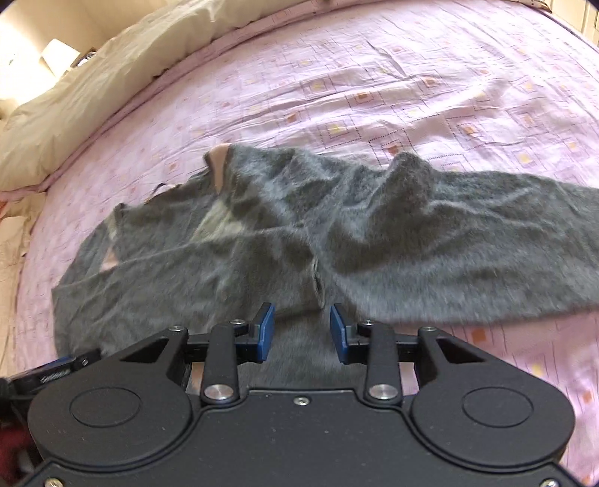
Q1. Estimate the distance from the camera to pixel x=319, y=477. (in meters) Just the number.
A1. 0.035

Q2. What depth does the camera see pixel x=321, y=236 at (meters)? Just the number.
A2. 0.210

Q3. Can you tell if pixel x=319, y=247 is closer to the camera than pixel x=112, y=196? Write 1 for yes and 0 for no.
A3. 1

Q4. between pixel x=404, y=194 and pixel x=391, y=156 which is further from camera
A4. pixel x=391, y=156

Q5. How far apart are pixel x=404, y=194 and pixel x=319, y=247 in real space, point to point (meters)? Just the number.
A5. 0.073

